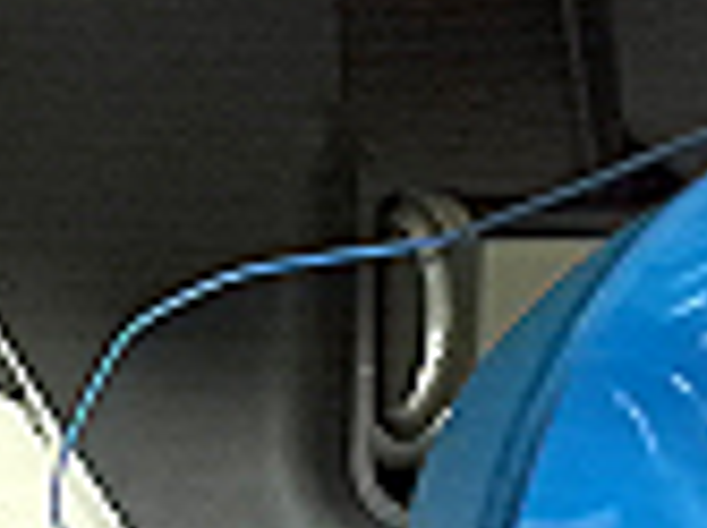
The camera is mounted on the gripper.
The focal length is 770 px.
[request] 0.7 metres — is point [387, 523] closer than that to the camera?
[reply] yep
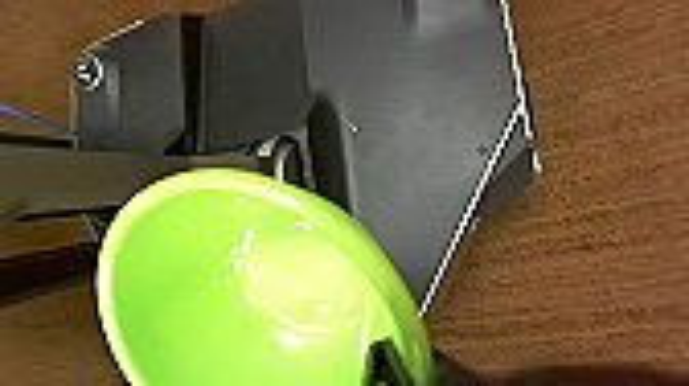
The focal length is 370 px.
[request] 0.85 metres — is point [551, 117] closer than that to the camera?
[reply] yep
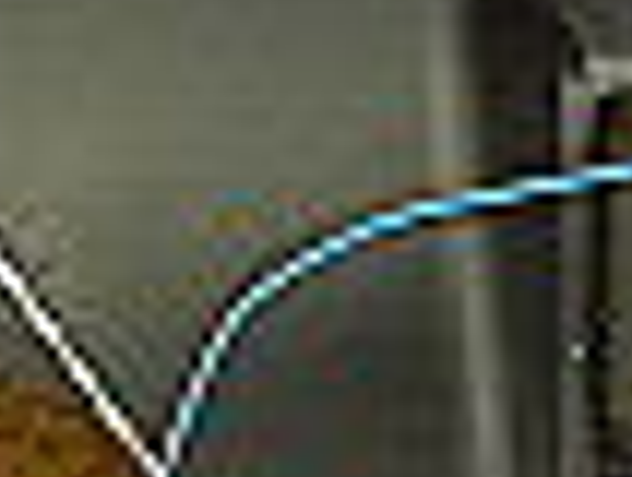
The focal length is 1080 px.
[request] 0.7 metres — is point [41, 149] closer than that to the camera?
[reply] yep
